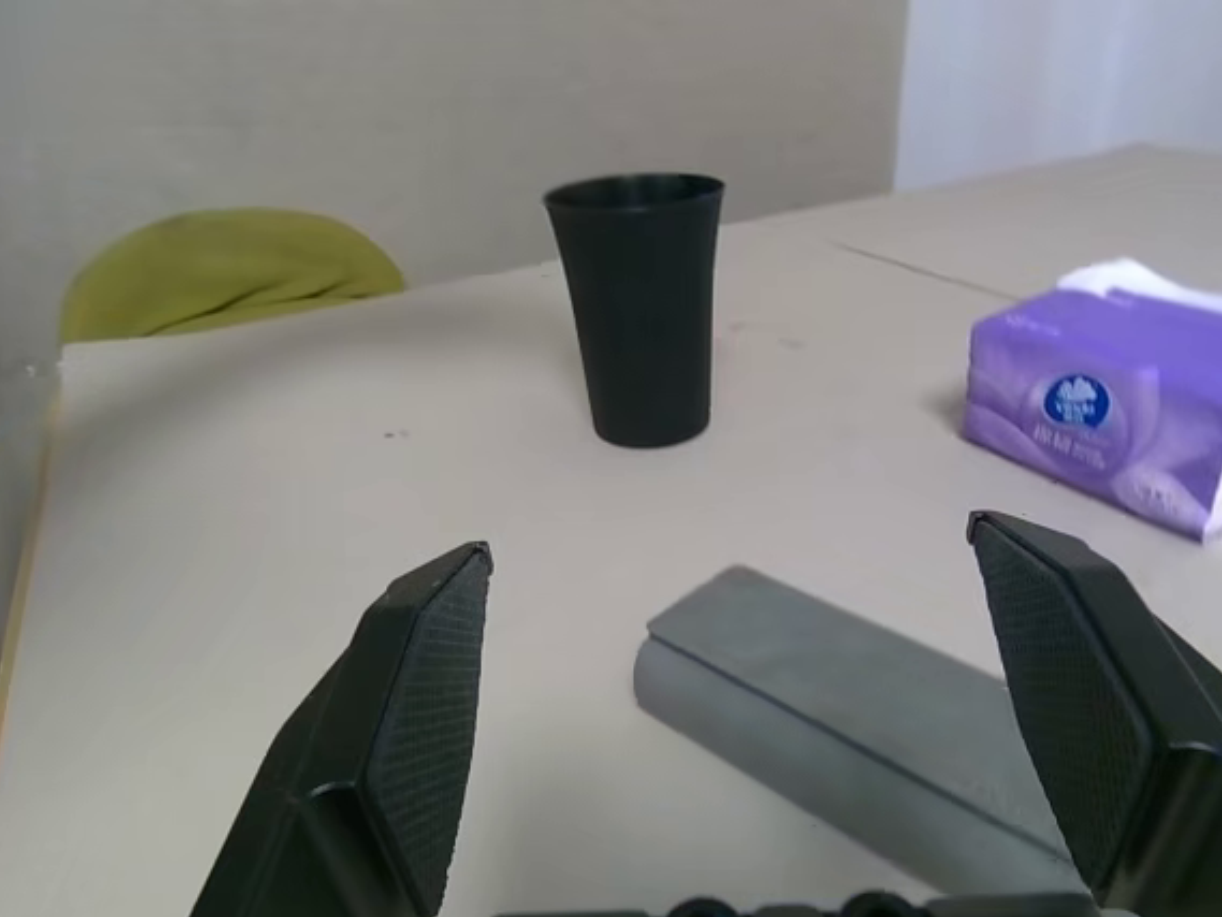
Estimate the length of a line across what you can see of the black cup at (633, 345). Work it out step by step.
True span ≈ 13.0 cm
Edge pixels: (633, 177), (633, 445)
Span in the image = 445 − 177 = 268 px
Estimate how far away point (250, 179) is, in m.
0.968
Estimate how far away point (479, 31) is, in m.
1.003
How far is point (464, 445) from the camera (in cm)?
43.8
